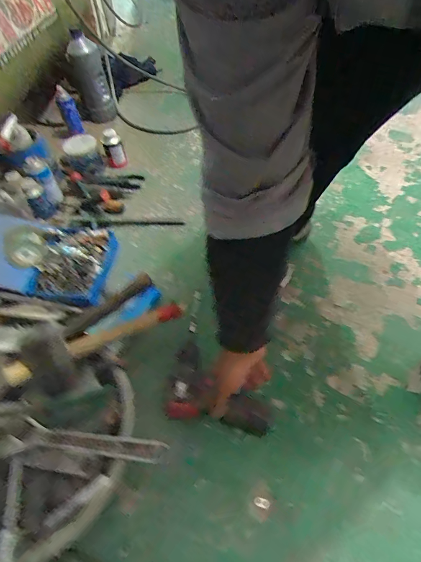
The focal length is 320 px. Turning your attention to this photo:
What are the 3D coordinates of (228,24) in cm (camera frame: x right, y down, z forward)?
(1.2, -18.0, 22.8)

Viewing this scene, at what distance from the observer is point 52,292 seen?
756 mm

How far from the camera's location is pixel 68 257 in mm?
752

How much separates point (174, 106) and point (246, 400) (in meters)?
1.373

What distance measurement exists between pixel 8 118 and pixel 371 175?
1.055m

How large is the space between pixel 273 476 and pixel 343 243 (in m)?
0.583

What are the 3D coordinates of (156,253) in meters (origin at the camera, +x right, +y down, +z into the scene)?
(-0.146, -0.073, 0.873)

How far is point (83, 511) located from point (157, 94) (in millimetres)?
1542

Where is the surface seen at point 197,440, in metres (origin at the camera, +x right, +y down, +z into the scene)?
(-0.023, 0.286, 0.581)

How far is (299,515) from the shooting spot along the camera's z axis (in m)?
0.537

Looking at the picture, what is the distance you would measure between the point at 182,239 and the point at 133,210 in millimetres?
170

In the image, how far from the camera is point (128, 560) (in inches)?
19.55

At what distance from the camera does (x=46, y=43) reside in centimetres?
101.7

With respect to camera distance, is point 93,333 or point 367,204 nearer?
point 93,333

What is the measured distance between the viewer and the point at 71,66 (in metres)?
1.121

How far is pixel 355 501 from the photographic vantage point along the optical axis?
1.768ft

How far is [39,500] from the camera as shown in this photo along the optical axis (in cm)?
47.7

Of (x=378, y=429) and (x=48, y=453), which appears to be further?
(x=378, y=429)

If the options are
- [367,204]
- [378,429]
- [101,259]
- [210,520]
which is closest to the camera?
[210,520]

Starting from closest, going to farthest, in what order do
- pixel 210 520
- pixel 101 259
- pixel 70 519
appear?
pixel 70 519 < pixel 210 520 < pixel 101 259

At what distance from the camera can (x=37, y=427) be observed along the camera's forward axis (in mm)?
515

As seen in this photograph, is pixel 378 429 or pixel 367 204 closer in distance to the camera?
pixel 378 429

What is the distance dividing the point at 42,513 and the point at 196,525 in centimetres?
23.7
